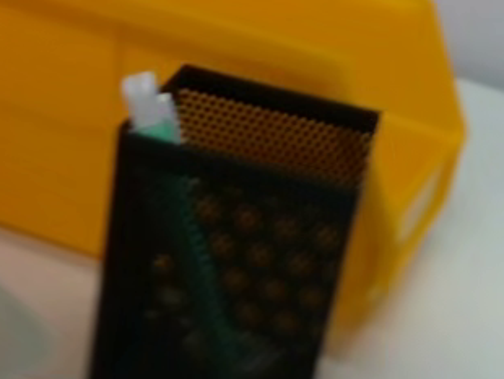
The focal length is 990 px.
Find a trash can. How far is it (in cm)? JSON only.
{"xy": [65, 64], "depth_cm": 38.7}
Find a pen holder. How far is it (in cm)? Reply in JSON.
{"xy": [228, 291], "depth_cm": 30.0}
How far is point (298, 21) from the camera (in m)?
0.483
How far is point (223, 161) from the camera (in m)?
0.279
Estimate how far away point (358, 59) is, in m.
0.482
